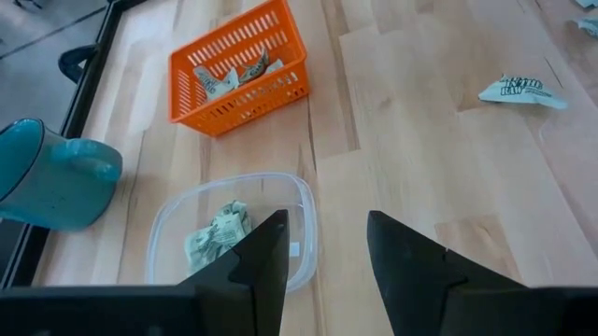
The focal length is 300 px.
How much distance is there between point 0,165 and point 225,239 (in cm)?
28.4

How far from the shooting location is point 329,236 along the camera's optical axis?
25.4cm

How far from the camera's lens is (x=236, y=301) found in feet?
0.160

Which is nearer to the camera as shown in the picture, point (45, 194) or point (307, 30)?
point (45, 194)

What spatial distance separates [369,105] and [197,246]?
206 millimetres

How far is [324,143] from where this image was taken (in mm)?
295

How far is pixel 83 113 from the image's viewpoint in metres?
0.466

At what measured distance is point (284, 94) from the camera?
31.5 centimetres

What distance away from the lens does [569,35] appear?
255 millimetres

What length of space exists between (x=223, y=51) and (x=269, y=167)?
16.3 centimetres

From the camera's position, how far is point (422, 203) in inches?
9.40

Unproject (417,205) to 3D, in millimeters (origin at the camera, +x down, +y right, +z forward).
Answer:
(28, 92, 240)

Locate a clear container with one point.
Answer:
(229, 234)

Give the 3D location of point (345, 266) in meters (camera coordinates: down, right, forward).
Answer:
(0.075, 0.035, 0.239)

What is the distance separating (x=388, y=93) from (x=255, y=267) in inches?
10.46

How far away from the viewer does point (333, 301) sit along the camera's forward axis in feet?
0.758

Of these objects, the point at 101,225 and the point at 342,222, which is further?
the point at 101,225

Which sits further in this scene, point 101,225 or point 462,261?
point 101,225
